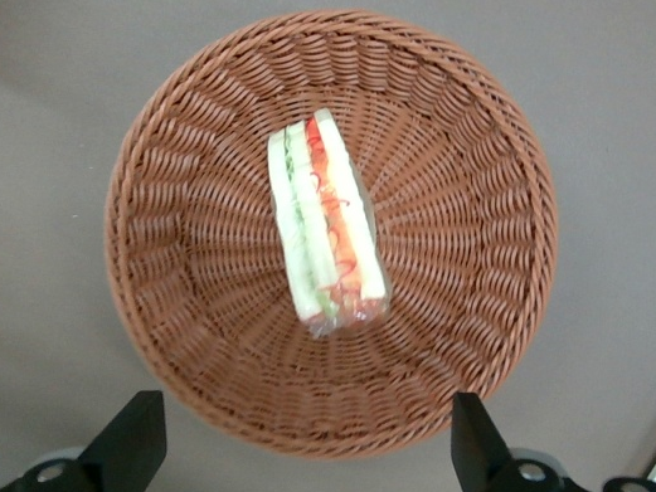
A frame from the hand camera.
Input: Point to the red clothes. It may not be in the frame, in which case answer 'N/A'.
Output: N/A
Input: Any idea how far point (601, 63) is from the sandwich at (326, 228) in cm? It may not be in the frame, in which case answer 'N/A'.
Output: approximately 25.4cm
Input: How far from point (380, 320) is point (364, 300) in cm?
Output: approximately 11.7cm
